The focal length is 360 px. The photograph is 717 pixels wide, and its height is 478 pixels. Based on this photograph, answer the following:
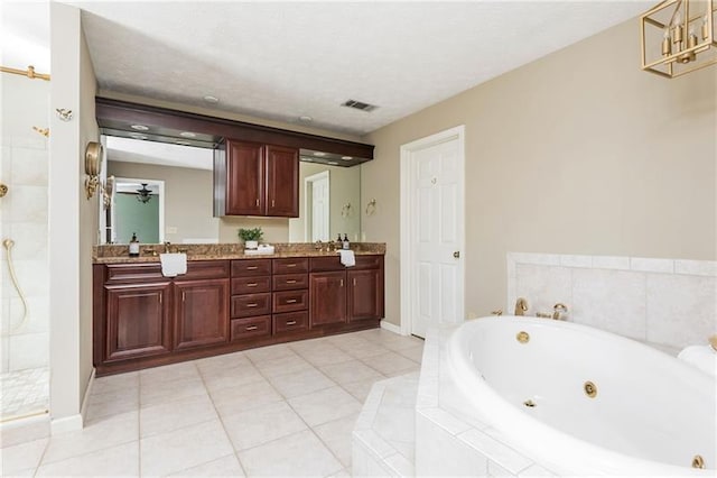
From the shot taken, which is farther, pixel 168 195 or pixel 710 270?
pixel 168 195

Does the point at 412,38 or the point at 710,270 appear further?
the point at 412,38

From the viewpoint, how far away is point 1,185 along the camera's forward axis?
261 cm

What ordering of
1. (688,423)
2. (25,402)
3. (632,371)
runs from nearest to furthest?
(688,423) → (632,371) → (25,402)

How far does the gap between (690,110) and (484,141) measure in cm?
133

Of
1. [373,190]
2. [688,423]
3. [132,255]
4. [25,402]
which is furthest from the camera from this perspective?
[373,190]

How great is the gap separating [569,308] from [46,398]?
344cm

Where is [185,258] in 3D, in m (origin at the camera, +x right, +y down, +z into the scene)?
(-1.46, 0.17, 3.05)

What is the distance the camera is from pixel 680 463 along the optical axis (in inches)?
54.7

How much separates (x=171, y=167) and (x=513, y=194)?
3.15m

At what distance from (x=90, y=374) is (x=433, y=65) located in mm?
3313

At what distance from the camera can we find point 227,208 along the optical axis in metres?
3.58

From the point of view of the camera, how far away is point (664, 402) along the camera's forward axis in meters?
1.49

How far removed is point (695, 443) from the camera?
4.38 feet

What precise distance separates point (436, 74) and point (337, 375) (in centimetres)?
248

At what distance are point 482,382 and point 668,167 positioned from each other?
1.68 meters

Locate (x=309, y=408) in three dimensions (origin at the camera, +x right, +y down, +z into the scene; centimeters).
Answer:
(-30, 104, 223)

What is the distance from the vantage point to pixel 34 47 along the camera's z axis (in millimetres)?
2482

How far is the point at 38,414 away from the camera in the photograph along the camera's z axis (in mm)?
2084

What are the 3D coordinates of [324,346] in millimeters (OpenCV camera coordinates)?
(-331, 1036, 3516)

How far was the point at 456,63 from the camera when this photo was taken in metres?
2.71

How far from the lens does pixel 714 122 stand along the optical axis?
1831 millimetres

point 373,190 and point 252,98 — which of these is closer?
point 252,98
